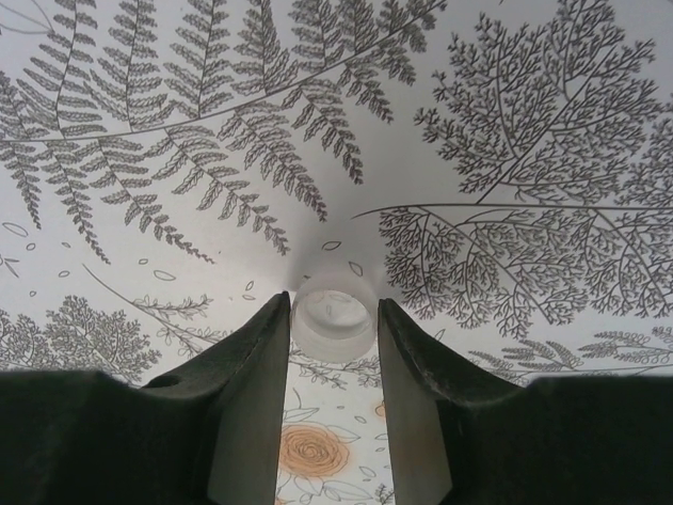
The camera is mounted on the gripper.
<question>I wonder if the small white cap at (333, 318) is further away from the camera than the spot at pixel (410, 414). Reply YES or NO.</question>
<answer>YES</answer>
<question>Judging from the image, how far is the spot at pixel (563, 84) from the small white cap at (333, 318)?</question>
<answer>4.1 inches</answer>
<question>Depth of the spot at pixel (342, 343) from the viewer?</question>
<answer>6.3 inches</answer>
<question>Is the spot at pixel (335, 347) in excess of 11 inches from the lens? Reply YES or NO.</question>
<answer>NO</answer>
